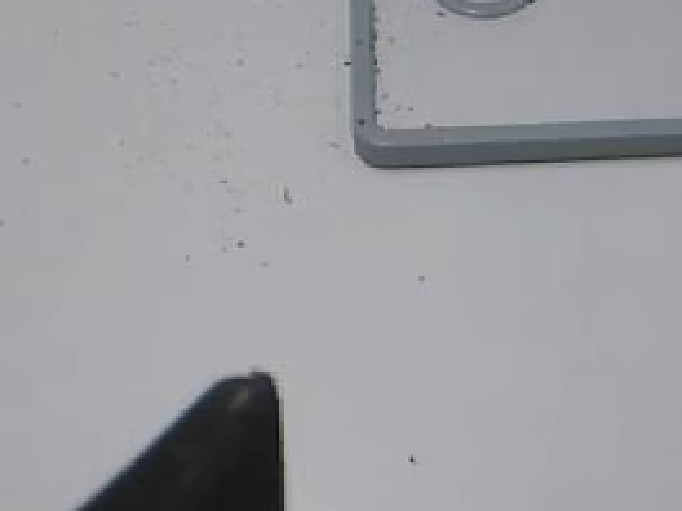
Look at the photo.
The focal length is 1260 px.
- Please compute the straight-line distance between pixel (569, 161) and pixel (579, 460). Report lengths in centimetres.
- ~10.5 cm
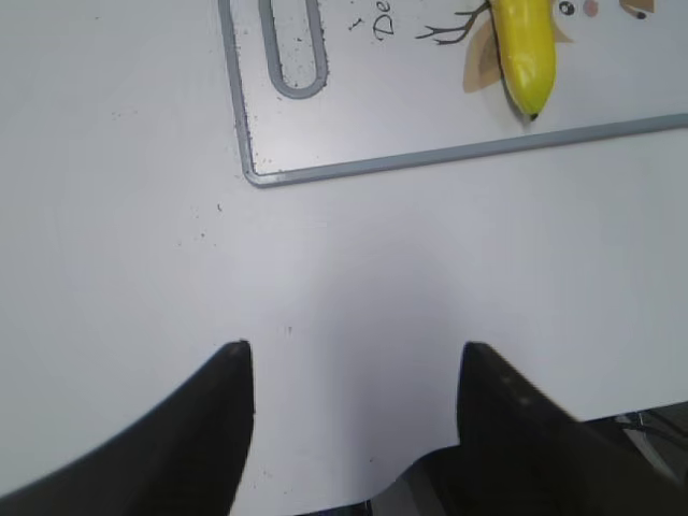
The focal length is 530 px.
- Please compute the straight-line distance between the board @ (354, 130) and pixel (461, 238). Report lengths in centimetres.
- ~10.5 cm
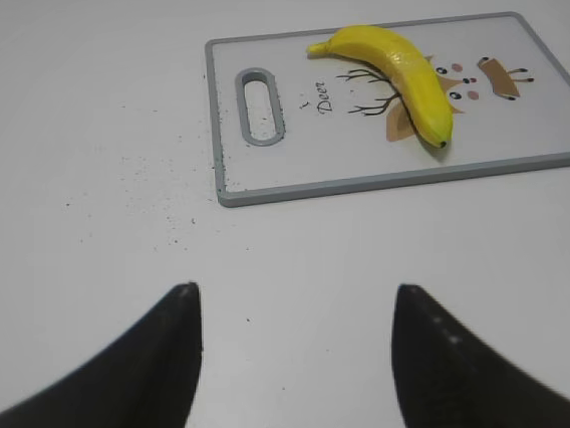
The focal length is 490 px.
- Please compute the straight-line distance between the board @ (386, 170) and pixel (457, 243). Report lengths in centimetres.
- ~8.5 cm
